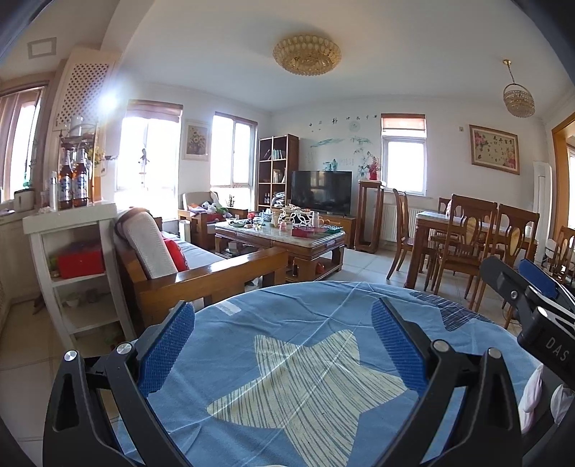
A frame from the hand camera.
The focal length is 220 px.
- the cluttered coffee table near (x=283, y=234) to the blue cloth near (x=295, y=316) depth separation (metres): 1.94
- depth reading for the wooden sofa near (x=215, y=272) (metres): 0.95
- closest between point (x=410, y=327) and point (x=163, y=118): point (x=410, y=327)
- point (x=271, y=166) depth estimate (metres): 4.58
- nearest to cam (point (x=213, y=331)|point (x=187, y=228)): point (x=213, y=331)
